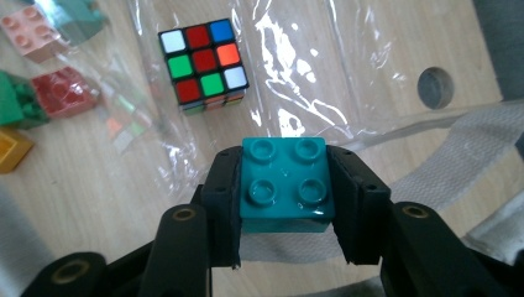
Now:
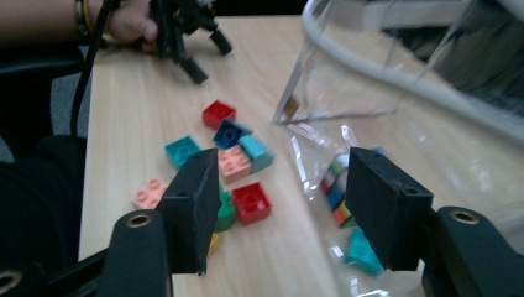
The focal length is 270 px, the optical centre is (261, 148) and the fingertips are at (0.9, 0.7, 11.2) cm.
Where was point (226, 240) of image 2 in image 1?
[46, 135]
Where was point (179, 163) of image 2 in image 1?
out of view
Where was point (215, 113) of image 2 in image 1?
out of view
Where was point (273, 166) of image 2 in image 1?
[105, 30]
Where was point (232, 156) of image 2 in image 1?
[26, 23]
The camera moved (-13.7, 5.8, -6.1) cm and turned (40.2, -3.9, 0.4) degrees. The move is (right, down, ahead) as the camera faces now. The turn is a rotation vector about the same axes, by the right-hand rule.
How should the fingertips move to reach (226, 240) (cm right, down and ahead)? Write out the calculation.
Match in image 1: (46, 135)
Lens distortion: small
Corrected for the turn = (46, 135) rotated by (-40.2, 3.9, -0.4) degrees = (27, 351)
Shift in x = 27 - 226 = -199 px
Pixels from centre = 27 - 261 = -234 px
Depth = (focal length * move right - pixels from centre * move ahead) / shift = (270 * (-13.7) - (-234) * (-6.1)) / (-199) = (-3699 - 1427.4) / (-199) = -5126.4 / (-199) = 25.8 cm
Right of the camera = (x - centre x) * depth / focal length = (226 - 261) * 25.8 / 270 = -3.3 cm
Down from the camera = (y - centre y) * depth / focal length = (240 - 148) * 25.8 / 270 = 8.8 cm
From the fingertips = (right, down, depth) - fingertips = (-3.3, 8.8, 25.8) - (0.9, 0.7, 11.2) = (-4.2, 8.1, 14.6) cm
Between the fingers? no
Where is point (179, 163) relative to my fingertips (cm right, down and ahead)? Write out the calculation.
Match in image 1: out of view, so can't triangulate
Estimated depth ~ 27.8 cm
Right of the camera = (x - centre x) * depth / focal length = (179 - 261) * 27.8 / 270 = -8.4 cm
Down from the camera = (y - centre y) * depth / focal length = (163 - 148) * 27.8 / 270 = 1.5 cm
From the fingertips = (right, down, depth) - fingertips = (-8.4, 1.5, 27.8) - (0.9, 0.7, 11.2) = (-9.3, 0.8, 16.6) cm
Between the fingers? no
